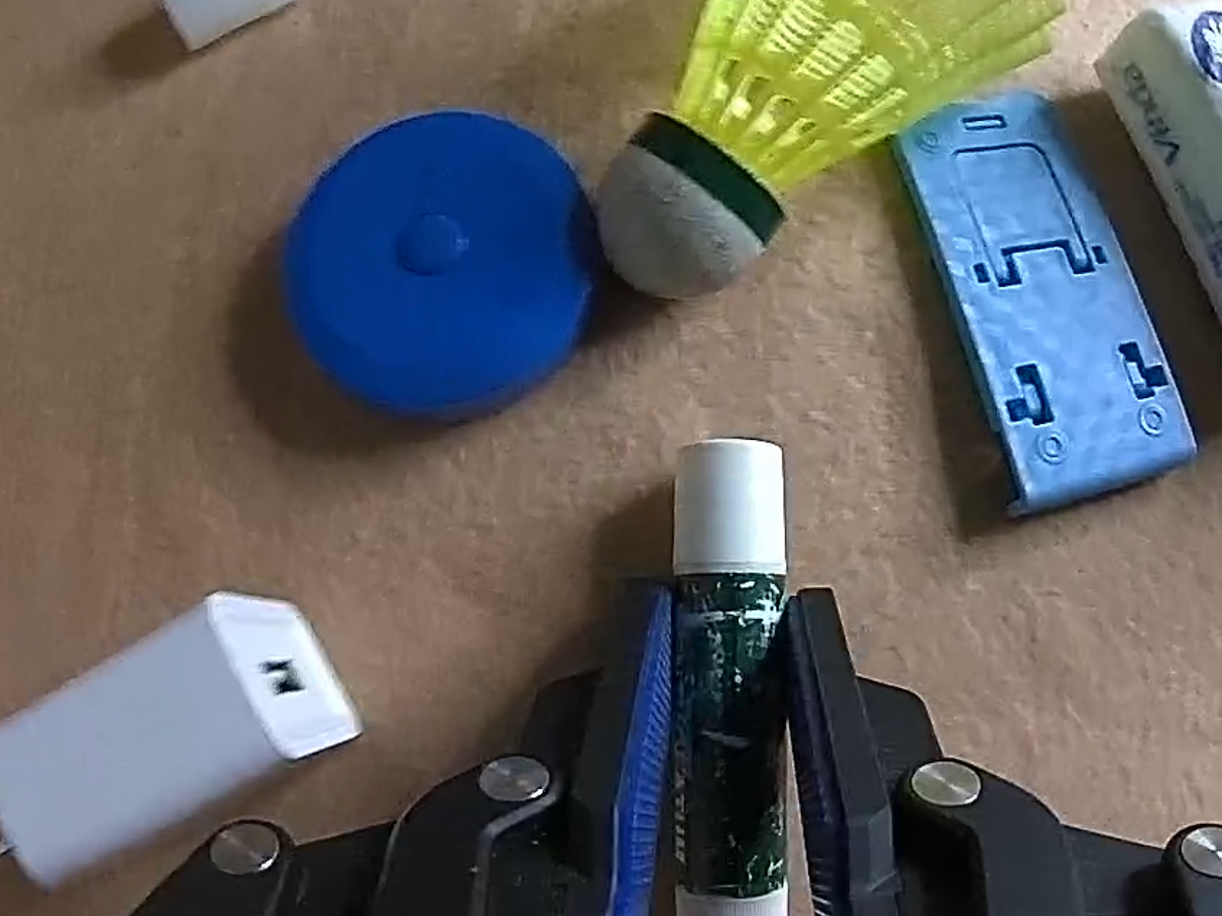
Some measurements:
After the wrist spins the camera half a turn around its viewing axis, where would the blue disc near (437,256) be relative to the small white cap near (726,483): left or right?
right

To stack the blue disc on top of the small white cap near (726,483), which way across the picture must the blue disc be moved, left or right?
right

To describe the blue disc compared to the small white cap near (726,483) in real life, which word is inaccurate, smaller or bigger?
smaller

Two boxes are each made to snugly fit one item, the small white cap near (726,483) or the blue disc. Which box is made for the small white cap near (726,483), the bigger box or the smaller box?
the smaller box

